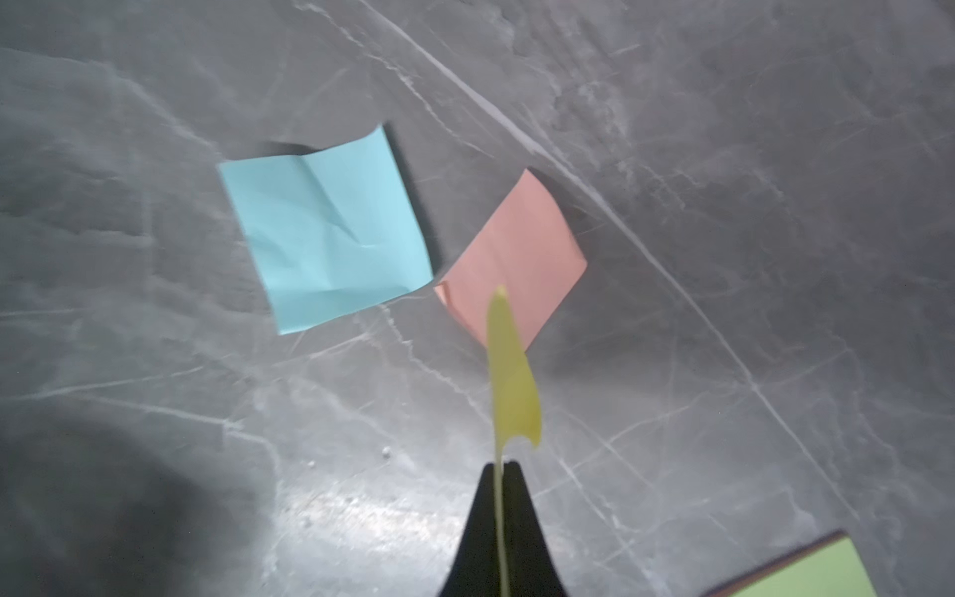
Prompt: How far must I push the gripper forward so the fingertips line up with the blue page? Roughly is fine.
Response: 10 centimeters

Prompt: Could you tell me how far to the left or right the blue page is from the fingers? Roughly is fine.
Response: Left: 8 centimeters

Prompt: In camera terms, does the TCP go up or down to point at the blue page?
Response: Up

